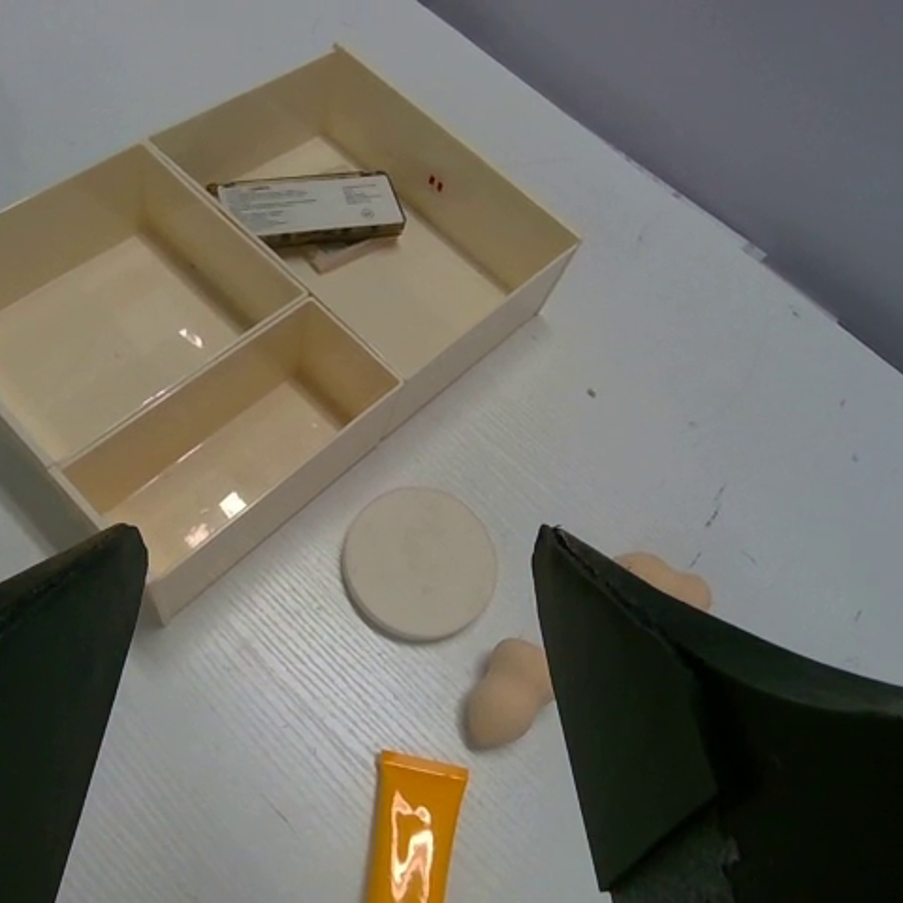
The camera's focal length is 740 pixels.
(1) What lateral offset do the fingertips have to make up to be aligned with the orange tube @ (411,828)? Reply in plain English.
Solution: The TCP must translate sideways to align with the orange tube @ (411,828), by 1.0 in to the right.
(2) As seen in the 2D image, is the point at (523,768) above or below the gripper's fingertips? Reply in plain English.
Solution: In the 2D image, the point at (523,768) is below the gripper's fingertips.
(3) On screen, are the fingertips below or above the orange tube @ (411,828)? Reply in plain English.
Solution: The fingertips appear above the orange tube @ (411,828) in the photo.
